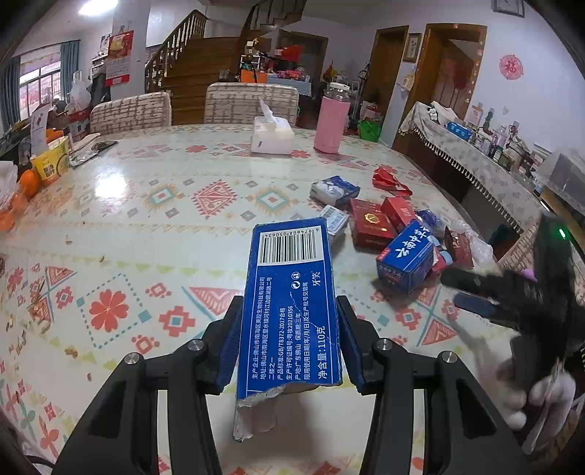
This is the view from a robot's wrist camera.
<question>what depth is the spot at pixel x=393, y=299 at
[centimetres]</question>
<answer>24.3</answer>
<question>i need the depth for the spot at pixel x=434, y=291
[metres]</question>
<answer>0.259</answer>
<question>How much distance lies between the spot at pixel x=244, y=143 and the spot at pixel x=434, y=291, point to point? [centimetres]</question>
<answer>52.0</answer>
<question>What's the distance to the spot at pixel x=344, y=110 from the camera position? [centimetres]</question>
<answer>46.5</answer>
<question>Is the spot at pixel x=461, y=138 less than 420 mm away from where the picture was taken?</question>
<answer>No.</answer>
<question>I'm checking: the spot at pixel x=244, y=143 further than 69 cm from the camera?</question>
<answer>No.</answer>
